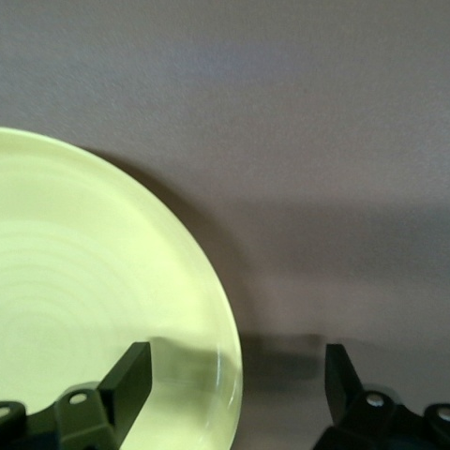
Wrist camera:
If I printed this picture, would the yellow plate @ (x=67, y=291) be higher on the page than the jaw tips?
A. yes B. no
A
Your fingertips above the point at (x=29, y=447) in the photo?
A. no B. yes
B
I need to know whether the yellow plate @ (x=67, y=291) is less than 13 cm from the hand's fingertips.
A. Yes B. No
A
